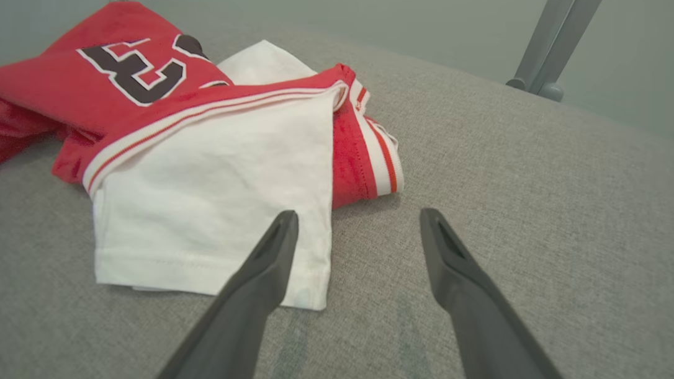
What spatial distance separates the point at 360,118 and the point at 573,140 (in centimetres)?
18.9

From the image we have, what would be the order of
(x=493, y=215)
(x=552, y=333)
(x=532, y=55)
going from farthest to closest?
1. (x=532, y=55)
2. (x=493, y=215)
3. (x=552, y=333)

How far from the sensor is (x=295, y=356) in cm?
13.5

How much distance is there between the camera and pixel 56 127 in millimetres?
216

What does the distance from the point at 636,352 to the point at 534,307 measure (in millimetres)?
50

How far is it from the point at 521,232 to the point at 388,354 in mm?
105

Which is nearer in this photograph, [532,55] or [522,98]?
[522,98]

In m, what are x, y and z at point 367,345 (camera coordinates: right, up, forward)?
(0.014, -0.071, 0.137)

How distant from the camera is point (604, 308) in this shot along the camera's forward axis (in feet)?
0.480

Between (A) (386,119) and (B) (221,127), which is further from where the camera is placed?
(A) (386,119)

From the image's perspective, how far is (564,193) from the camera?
19.5 centimetres

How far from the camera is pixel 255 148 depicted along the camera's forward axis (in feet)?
0.500

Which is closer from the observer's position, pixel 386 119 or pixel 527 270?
pixel 527 270

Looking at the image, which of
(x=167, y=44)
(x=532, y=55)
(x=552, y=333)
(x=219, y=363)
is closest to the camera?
(x=219, y=363)

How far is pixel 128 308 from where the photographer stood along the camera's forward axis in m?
0.151

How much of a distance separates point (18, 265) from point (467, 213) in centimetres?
26.1

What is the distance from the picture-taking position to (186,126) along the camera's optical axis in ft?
0.535

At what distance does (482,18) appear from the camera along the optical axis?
1.728ft

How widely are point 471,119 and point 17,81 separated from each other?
12.17 inches

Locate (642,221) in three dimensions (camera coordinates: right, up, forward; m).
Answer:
(0.193, -0.020, 0.181)

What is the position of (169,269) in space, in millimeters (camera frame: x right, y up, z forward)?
(-82, -39, 150)

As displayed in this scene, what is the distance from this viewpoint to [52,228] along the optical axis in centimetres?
18.3

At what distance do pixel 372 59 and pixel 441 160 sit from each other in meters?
0.158
